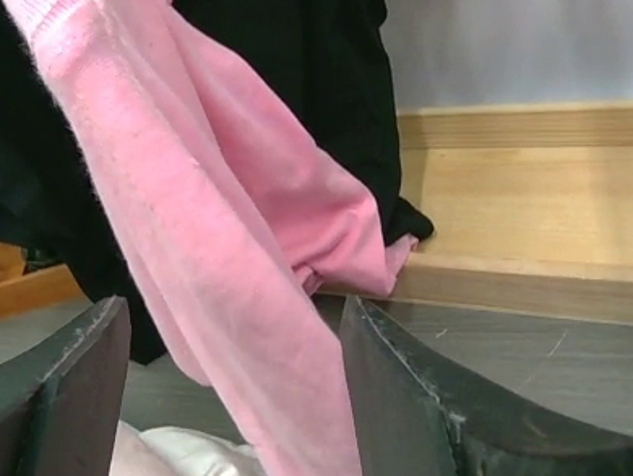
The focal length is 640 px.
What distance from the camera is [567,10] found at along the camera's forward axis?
69.5 centimetres

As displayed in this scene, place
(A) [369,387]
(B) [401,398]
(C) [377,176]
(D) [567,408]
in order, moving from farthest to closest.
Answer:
(C) [377,176] → (D) [567,408] → (A) [369,387] → (B) [401,398]

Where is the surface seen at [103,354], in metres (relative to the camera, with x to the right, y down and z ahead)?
(-0.041, 0.023, 0.120)

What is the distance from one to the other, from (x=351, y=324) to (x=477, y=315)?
45.6cm

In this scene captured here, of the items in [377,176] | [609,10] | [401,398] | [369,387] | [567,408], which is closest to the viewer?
[401,398]

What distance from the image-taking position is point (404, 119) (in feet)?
2.421

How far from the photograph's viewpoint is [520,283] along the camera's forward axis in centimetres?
53.9

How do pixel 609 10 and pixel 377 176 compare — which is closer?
pixel 377 176

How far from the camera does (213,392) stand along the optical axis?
23.09 inches

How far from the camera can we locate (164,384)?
608 mm

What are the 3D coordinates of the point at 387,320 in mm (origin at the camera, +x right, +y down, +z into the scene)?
(14, 16, 129)

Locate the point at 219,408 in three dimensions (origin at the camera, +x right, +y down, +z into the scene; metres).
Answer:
(-0.088, 0.154, 0.571)

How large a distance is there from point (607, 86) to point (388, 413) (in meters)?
0.740

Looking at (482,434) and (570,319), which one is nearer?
(482,434)

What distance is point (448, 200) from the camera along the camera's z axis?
681 millimetres

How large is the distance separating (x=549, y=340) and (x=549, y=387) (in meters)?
0.045

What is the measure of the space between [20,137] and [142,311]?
20.4 centimetres

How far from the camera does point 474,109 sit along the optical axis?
70.5 centimetres

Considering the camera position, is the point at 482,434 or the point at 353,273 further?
the point at 353,273

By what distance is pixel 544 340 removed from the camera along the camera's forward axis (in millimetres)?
542

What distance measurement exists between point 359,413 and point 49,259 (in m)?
0.668

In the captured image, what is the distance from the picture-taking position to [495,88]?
77.3 cm

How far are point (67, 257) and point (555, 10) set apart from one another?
55.7cm
